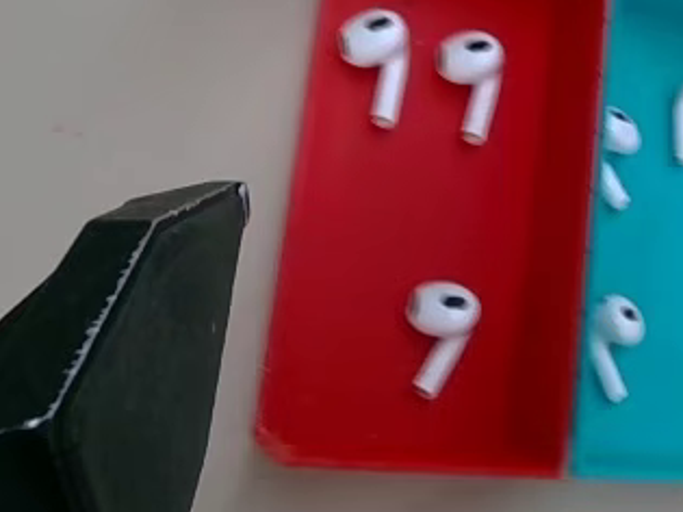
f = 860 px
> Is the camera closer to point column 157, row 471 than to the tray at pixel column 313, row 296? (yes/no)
yes
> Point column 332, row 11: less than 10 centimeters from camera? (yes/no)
no
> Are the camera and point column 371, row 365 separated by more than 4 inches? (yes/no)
yes
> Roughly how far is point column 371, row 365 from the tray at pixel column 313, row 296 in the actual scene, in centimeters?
2.4 centimeters
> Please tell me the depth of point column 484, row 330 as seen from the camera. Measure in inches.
9.5 inches
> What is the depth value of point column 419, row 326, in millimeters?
231 millimeters
